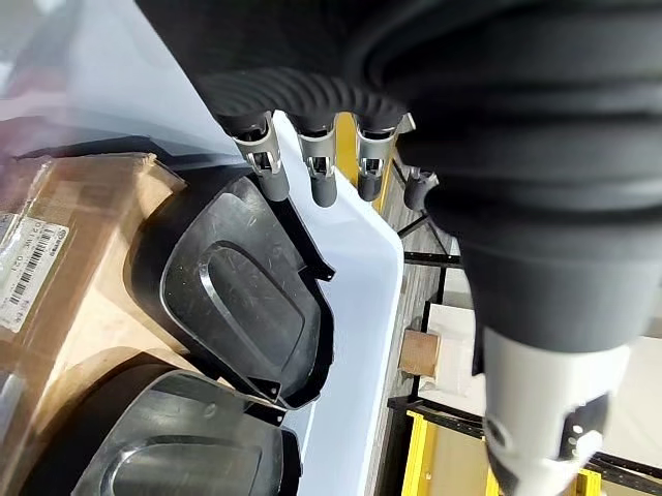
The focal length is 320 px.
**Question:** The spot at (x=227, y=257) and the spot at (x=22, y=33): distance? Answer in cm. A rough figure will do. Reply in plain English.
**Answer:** Looks like 16 cm.

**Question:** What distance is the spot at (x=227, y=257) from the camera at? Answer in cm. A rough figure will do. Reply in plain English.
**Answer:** Maybe 25 cm.

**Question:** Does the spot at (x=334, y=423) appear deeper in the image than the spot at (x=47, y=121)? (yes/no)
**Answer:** yes

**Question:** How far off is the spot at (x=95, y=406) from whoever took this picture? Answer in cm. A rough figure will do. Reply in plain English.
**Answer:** Close to 19 cm.

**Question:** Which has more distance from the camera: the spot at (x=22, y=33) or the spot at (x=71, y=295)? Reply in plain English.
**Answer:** It would be the spot at (x=71, y=295).

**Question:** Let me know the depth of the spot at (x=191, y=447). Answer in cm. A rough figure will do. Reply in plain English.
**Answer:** Around 25 cm.

